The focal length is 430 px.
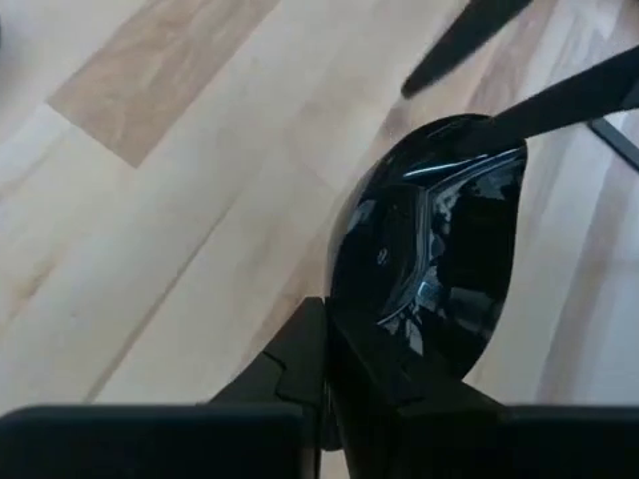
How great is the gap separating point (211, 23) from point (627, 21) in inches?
14.80

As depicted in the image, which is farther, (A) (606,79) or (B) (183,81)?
(B) (183,81)

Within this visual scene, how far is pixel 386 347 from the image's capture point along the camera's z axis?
78 millimetres

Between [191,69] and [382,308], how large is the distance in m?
0.158

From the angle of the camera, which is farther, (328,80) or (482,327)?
(328,80)

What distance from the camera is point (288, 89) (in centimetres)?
23.2

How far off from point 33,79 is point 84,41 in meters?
0.029

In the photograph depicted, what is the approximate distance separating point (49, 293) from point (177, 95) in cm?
10.6

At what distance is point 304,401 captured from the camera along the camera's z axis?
59 millimetres

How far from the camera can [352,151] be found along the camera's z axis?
245mm

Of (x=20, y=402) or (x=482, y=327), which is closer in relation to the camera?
(x=482, y=327)

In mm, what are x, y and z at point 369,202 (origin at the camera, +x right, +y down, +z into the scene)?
(13, -9, 114)

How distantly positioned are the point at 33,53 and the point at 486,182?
0.188 metres

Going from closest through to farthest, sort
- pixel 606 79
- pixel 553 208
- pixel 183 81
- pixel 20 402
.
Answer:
1. pixel 606 79
2. pixel 20 402
3. pixel 183 81
4. pixel 553 208

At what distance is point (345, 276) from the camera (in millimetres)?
112

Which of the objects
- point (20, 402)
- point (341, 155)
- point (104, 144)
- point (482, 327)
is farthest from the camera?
point (341, 155)

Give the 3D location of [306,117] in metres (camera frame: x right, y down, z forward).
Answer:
(-0.007, -0.065, 0.234)

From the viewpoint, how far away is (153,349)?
18.1 centimetres

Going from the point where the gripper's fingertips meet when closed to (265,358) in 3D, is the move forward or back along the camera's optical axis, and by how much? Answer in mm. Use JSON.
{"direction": "back", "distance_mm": 37}

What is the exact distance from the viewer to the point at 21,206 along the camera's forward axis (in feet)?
0.544

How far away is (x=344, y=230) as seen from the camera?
113 millimetres

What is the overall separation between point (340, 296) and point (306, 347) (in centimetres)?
3.5

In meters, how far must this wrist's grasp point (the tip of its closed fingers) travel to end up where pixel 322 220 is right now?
0.123

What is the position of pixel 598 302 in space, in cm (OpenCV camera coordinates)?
(19.5, 4.5, 32.1)

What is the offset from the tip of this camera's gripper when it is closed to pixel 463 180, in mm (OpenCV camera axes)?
(39, -36, 18)

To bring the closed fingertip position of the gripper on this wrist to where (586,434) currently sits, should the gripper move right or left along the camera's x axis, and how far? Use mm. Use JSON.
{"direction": "right", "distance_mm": 21}

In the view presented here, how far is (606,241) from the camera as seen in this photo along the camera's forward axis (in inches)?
13.27
